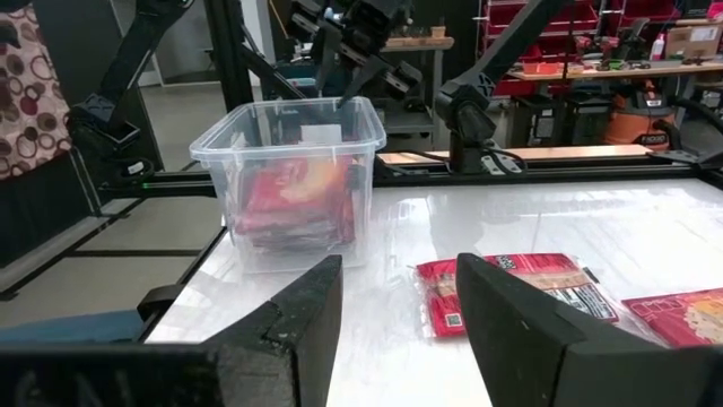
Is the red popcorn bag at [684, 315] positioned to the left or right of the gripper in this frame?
Right
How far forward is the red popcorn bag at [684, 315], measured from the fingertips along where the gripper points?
15.4cm
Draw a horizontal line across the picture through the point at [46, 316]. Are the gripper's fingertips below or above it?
Above
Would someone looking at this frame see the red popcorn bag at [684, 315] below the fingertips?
Yes
